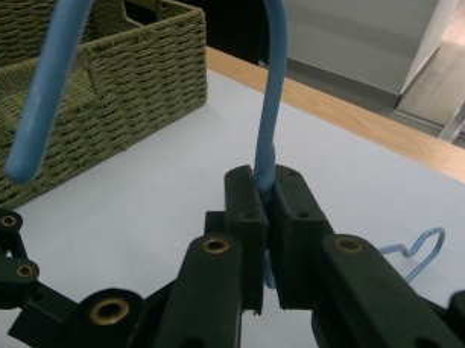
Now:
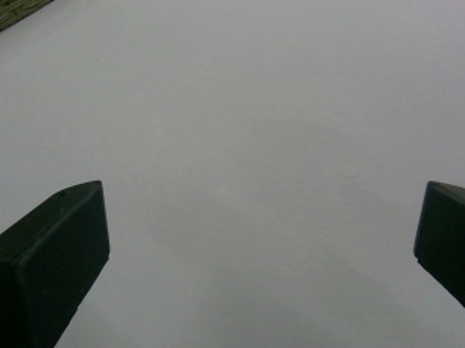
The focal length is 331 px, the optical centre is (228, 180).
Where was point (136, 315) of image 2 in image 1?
out of view
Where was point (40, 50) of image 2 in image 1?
[55, 252]
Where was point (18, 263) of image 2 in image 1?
on the gripper
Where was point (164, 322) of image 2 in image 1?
out of view
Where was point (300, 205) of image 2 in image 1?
out of view
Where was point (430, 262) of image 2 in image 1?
on the gripper
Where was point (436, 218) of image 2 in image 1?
on the gripper
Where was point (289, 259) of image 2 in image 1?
out of view
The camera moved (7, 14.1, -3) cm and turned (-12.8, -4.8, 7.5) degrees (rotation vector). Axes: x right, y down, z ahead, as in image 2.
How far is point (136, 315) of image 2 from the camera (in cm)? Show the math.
Same point in image 1: out of view, so can't triangulate
Depth ~ 17.8 cm
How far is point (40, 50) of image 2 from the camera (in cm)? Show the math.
Same point in image 1: (55, 252)
Lens distortion: small
Without the rotation = (55, 252) rotated by (12.8, 4.8, -7.5) degrees = (99, 195)
Parallax in y = 195 - 50 = 145 px
Pixels from centre = 195 - 180 = 15 px
Depth = (focal length * move down - pixels from centre * move ahead) / parallax = (331 * 14.1 - 15 * (-3)) / 145 = (4667.1 - (-45)) / 145 = 4712.1 / 145 = 32.5 cm
